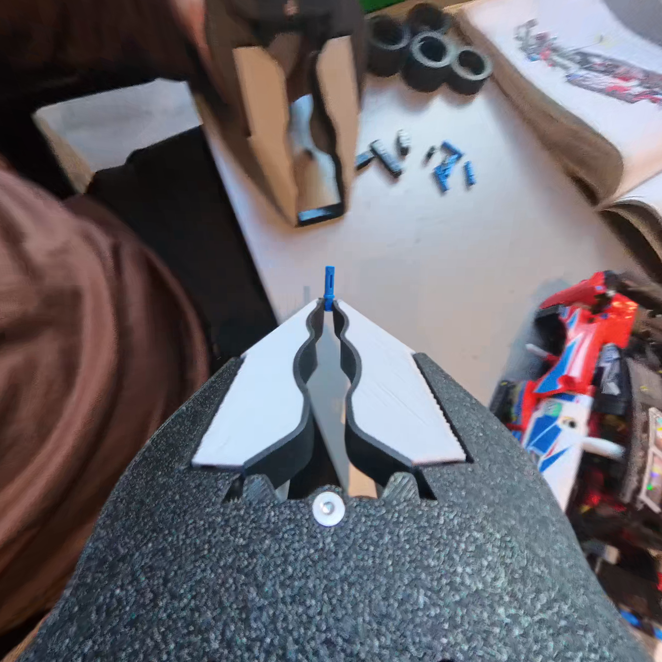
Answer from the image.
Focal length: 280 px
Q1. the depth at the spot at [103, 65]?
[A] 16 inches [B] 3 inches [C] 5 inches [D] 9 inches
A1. [D]

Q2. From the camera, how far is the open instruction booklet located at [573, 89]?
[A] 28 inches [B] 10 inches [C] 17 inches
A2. [B]

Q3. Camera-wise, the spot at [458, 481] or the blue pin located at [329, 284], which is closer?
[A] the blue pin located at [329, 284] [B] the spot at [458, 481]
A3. [B]

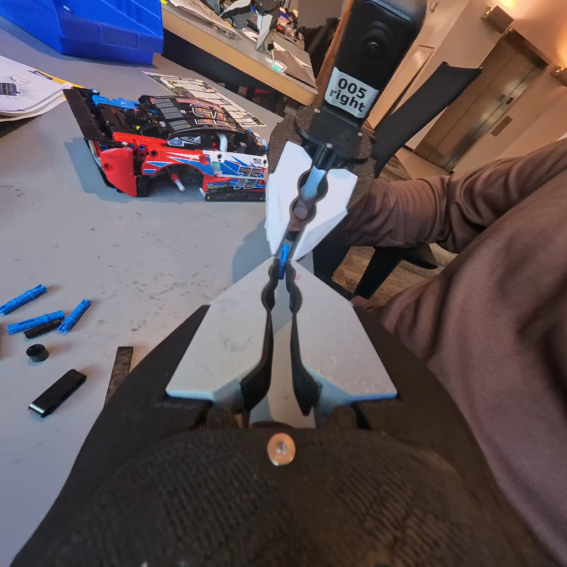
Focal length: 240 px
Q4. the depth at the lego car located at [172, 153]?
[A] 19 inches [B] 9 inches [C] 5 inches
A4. [B]

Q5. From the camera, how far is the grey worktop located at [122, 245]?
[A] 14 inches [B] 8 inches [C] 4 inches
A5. [B]

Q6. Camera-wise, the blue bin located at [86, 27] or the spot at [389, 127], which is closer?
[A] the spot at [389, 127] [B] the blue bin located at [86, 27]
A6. [B]

